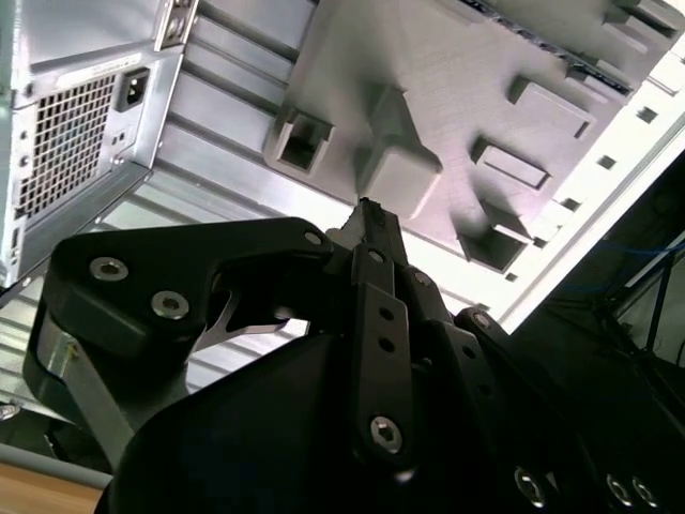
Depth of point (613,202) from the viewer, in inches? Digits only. 13.2
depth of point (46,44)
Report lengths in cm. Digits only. 14.5
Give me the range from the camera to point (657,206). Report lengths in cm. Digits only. 117.4
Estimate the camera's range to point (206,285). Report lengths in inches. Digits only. 3.4
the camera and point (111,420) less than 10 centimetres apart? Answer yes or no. Yes.
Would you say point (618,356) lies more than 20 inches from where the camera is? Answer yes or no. Yes.
